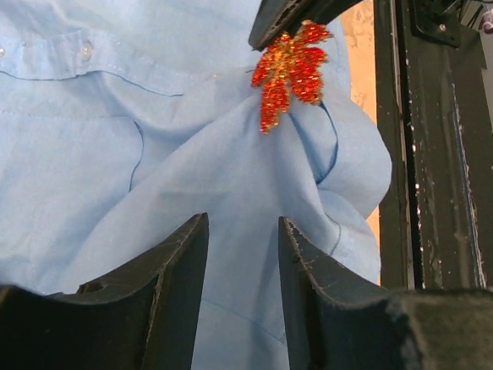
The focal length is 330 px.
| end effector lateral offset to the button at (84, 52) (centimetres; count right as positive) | -12.6 |
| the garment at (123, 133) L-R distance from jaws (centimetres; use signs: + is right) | -9.1 |
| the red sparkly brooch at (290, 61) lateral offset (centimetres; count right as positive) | 2.0 |
